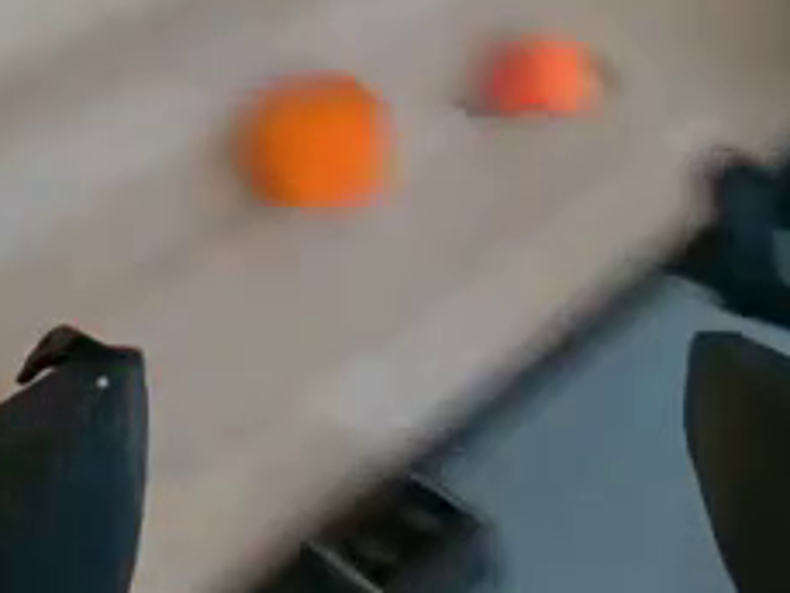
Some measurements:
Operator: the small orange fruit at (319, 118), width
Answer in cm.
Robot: Around 4.5 cm.
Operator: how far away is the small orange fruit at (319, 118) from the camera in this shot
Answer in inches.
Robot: Around 12.8 in.
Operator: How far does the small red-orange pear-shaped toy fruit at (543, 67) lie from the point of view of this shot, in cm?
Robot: Around 38.1 cm.
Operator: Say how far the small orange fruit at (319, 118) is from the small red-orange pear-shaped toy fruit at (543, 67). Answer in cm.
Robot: Around 9.7 cm.
